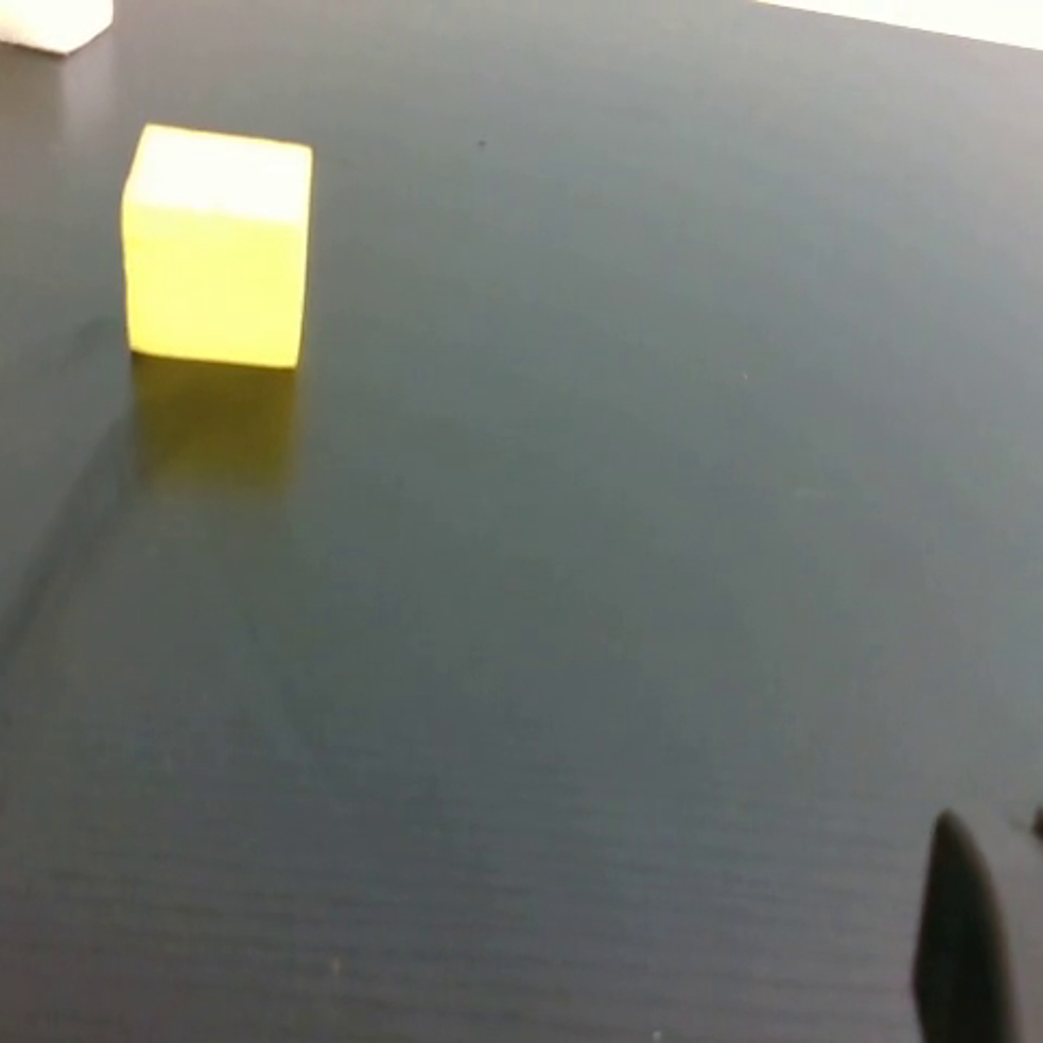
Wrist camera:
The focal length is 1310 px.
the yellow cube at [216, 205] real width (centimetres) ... 3.3
